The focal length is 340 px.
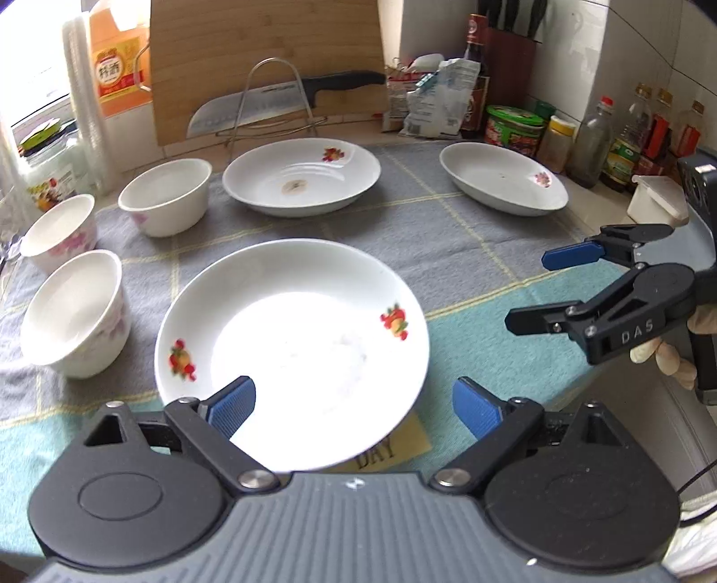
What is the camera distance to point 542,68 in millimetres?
454

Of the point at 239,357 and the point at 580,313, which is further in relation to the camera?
the point at 239,357

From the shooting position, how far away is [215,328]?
235mm

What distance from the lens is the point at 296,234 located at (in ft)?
1.067

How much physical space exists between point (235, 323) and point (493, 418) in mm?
199

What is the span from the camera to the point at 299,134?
1.686 feet

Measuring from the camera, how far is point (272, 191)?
36.8cm

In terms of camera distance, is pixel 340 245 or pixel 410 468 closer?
pixel 410 468

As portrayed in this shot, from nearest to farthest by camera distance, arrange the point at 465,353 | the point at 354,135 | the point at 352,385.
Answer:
1. the point at 352,385
2. the point at 465,353
3. the point at 354,135

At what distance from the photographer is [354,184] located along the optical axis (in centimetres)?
37.3

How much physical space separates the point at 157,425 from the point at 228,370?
0.140 metres

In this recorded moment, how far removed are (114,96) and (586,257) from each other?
654mm

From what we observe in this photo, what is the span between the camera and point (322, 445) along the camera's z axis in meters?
0.177

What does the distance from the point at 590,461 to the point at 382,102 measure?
0.532 metres

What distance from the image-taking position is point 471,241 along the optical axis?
33.0cm

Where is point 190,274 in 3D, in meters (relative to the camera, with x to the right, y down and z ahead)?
(-0.152, -0.025, 0.284)

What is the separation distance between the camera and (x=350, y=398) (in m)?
0.210

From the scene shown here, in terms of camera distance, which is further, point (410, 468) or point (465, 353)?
point (465, 353)

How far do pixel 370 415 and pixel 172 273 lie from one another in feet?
0.739

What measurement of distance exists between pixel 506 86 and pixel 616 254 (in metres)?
0.469

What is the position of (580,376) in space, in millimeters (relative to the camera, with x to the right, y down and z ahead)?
(189, 63, 228)

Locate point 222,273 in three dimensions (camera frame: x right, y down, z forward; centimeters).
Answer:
(-10.4, -2.2, 24.8)

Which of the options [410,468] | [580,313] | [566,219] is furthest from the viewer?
[566,219]
